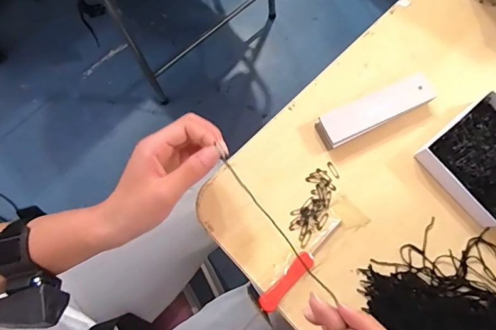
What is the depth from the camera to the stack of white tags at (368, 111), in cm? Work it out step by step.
Opposite edges: (319, 136), (428, 81)
Real size parallel to the image plane ~ 13.0 cm
Size in pixels = sqrt((428 - 319)**2 + (136 - 81)**2) = 122 px
Focal length ~ 390 px
Distance from the camera = focal length * real size / size in pixels = 390 * 13.0 / 122 = 41.6 cm
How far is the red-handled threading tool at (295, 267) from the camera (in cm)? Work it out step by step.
Opposite edges: (339, 220), (261, 308)
Real size parallel to the image plane ~ 11.4 cm
Size in pixels = sqrt((339 - 261)**2 + (308 - 220)**2) = 118 px
Distance from the camera = focal length * real size / size in pixels = 390 * 11.4 / 118 = 37.7 cm
